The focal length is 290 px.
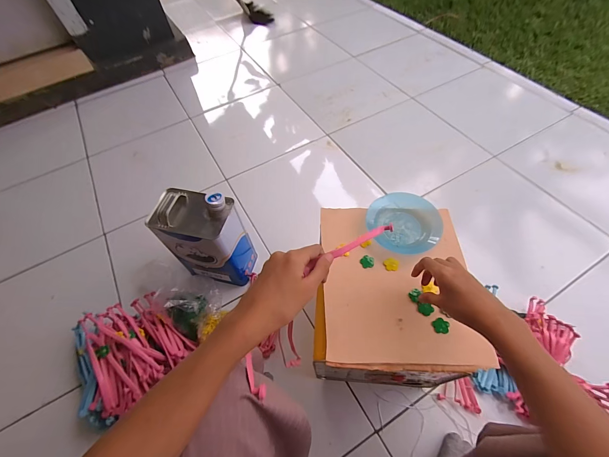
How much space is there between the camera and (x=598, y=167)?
35.24 inches

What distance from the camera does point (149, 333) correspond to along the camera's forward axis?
645 millimetres

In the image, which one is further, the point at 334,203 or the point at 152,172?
the point at 152,172

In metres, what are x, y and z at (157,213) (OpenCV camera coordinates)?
(-0.298, -0.030, 0.585)

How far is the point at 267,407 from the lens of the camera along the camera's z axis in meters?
0.295

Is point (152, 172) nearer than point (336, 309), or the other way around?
point (336, 309)

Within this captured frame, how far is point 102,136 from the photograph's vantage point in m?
1.111

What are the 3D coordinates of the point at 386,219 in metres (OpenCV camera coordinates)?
(0.152, -0.017, 0.535)

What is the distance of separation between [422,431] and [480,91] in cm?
127.9

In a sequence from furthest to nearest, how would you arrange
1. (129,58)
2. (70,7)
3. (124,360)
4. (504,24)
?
1. (504,24)
2. (129,58)
3. (70,7)
4. (124,360)

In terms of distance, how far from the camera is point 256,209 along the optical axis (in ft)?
2.948

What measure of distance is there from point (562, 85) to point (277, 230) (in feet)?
5.394

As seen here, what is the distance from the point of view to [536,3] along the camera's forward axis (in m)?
1.812

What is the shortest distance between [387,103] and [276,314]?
1.044m

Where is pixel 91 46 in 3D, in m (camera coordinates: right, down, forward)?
(-0.856, -0.730, 1.162)

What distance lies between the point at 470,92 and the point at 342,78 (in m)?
0.556

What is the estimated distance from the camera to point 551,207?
826mm

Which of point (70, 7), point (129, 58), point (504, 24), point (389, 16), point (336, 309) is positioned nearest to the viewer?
point (336, 309)

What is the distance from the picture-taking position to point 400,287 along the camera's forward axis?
0.472 m

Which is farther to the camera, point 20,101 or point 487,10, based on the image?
point 487,10

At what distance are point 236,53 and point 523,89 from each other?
1.355 m

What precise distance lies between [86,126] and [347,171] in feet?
3.368

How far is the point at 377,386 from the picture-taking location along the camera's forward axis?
607 millimetres
